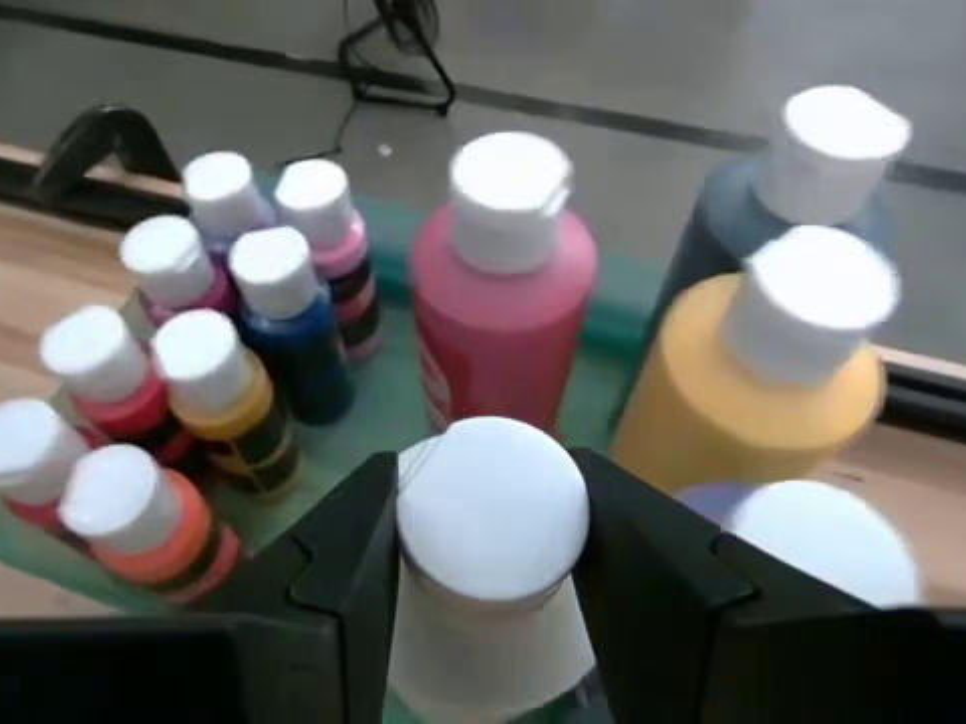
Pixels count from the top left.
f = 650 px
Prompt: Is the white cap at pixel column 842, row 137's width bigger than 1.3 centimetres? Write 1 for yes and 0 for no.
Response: 1

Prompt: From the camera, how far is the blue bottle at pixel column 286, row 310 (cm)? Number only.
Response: 23.0

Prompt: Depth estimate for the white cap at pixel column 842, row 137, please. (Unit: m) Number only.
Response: 0.150

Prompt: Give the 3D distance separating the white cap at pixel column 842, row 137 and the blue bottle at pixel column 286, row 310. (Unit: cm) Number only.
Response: 17.0

